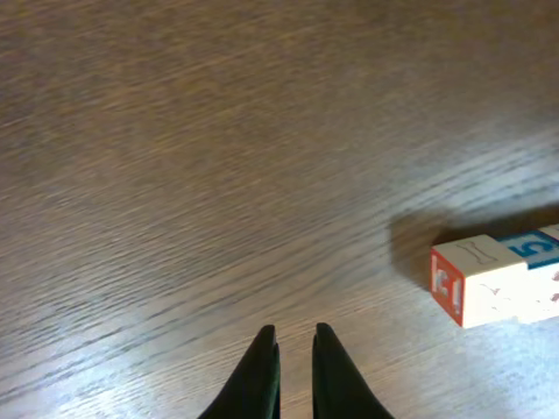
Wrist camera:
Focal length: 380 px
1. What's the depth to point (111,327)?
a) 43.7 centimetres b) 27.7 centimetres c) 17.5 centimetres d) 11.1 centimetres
c
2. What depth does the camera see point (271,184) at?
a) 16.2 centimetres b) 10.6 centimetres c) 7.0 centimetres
a
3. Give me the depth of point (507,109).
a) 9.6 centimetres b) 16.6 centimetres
b
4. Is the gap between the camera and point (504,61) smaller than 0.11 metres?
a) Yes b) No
b
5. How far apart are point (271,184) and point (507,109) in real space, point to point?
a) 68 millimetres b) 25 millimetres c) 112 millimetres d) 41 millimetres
c
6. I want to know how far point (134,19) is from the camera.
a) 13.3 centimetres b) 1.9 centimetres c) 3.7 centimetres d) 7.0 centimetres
a
